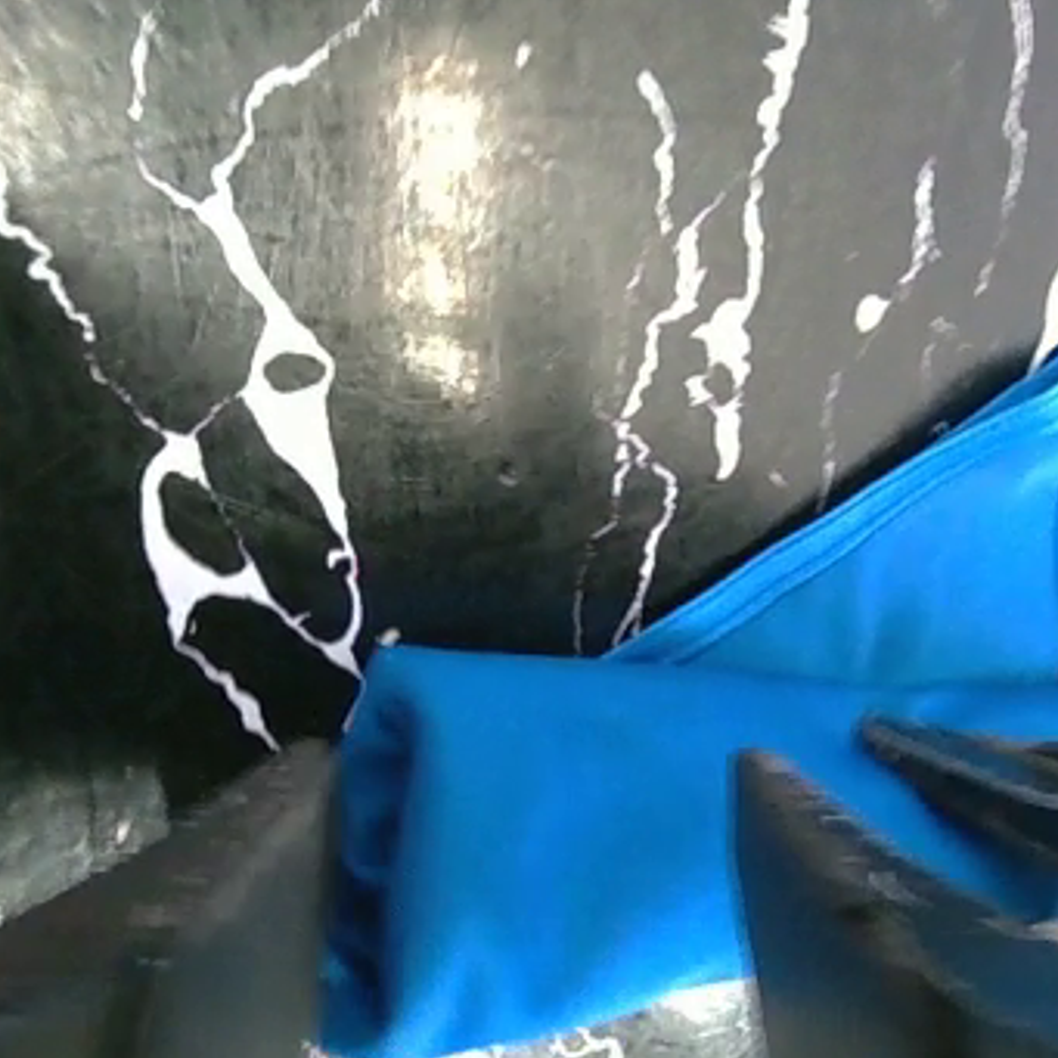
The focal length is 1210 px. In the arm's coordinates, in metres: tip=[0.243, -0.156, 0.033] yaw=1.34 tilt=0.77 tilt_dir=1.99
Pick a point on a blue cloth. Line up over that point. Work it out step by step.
Blue cloth: pixel (535, 805)
Where the gripper would land: (513, 752)
Error right in the image ≈ 0.002 m
Error up in the image ≈ -0.007 m
Image right, in the arm's axes = (cos(yaw), sin(yaw)) = (cos(1.34), sin(1.34)) = (0.229, 0.973)
Image up, in the arm's axes = (-sin(yaw), cos(yaw)) = (-0.973, 0.229)
Move = error right * image right + error up * image up = 0.002 * (0.229, 0.973) + (-0.007) * (-0.973, 0.229) = (0.007, 0.000) m
Goal = tip + move = (0.243, -0.156) + (0.007, 0.000) = (0.250, -0.156) m
Length of the move = sqrt(0.007^2 + 0.000^2) = 0.007 m
Lined up before moving (within 0.02 m)? 0.007 < 0.02, so yes
